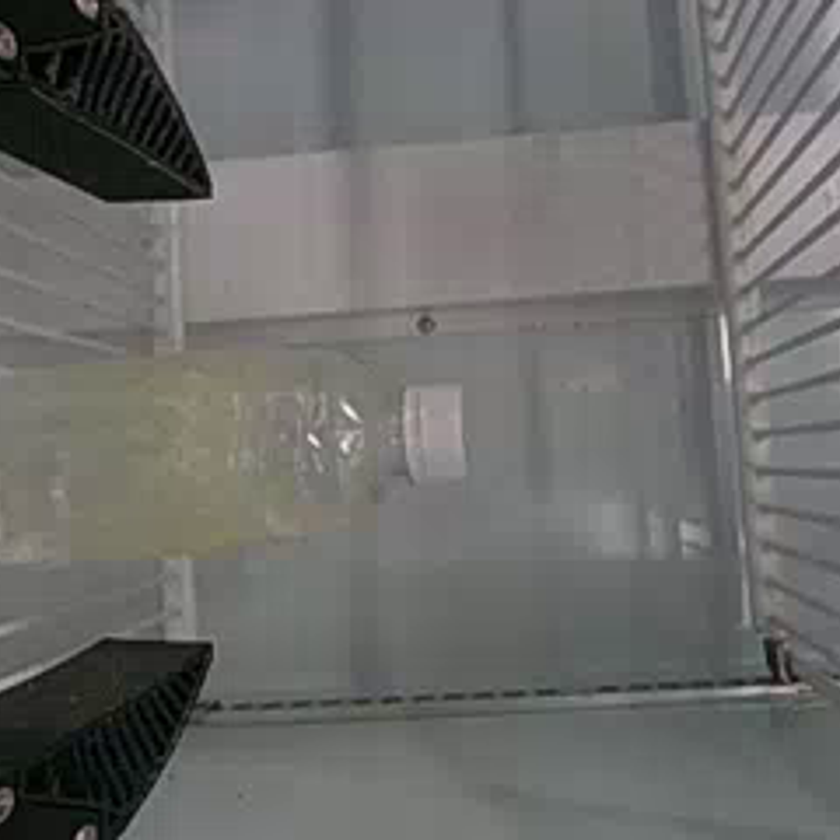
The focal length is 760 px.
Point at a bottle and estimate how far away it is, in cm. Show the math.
Position in the image: (194, 453)
Endpoints: (196, 356), (207, 555)
Apparent size = √((207 − 196)² + (555 − 356)²) = 199 px
Actual size ≈ 6.1 cm
Depth = focal length × actual size / apparent size = 760 × 6.1 / 199 = 23.3 cm
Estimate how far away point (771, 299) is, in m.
0.383
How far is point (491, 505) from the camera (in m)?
0.394
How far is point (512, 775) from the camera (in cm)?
26.6
